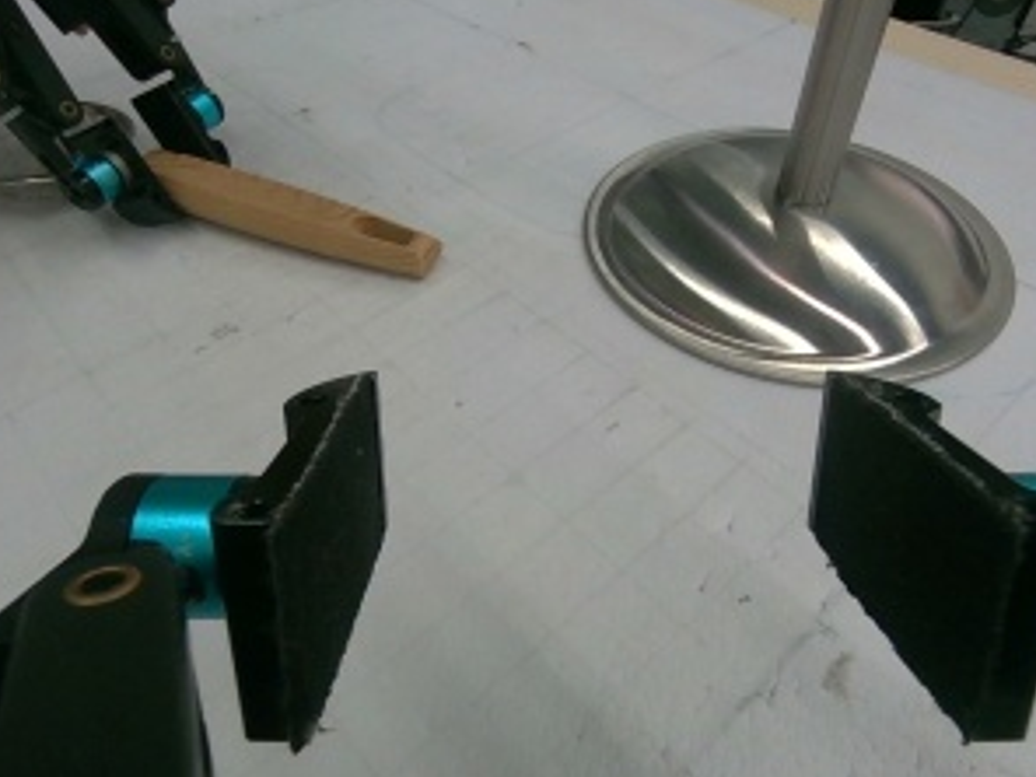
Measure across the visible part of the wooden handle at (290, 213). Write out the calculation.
True size ≈ 2.0 cm
Edges: (281, 244), (298, 190)
Size in pixels = sqrt((298 - 281)^2 + (244 - 190)^2) = 57 px
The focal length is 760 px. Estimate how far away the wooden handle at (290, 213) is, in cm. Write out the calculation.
Depth = focal length * true size / size in pixels = 760 * 2.0 / 57 = 26.7 cm
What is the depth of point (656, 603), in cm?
17.9
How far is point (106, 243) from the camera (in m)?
0.278
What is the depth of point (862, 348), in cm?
22.9
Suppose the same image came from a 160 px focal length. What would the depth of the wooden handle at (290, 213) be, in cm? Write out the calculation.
Depth = focal length * true size / size in pixels = 160 * 2.0 / 57 = 5.6 cm
